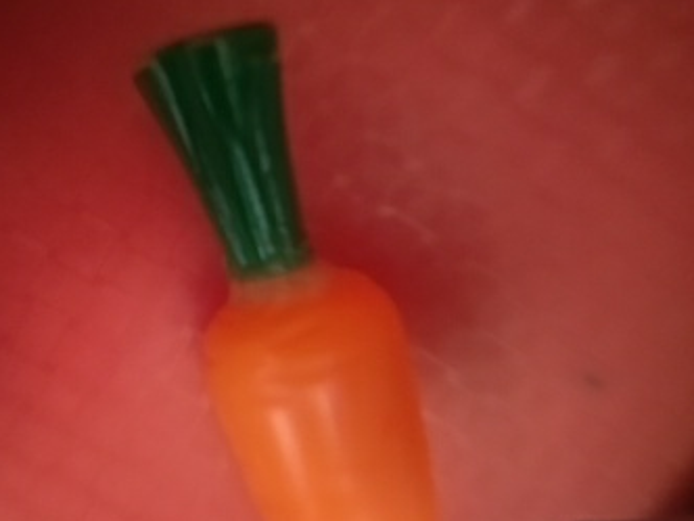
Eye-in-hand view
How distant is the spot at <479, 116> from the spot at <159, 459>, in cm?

roughly 7.7 centimetres

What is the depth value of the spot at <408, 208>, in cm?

roughly 11.3 centimetres

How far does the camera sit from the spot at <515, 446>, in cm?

roughly 12.2 centimetres

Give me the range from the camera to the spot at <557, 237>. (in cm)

roughly 11.7 centimetres

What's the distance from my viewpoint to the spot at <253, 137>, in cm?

roughly 9.1 centimetres

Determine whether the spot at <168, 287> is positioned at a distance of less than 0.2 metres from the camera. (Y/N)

Y

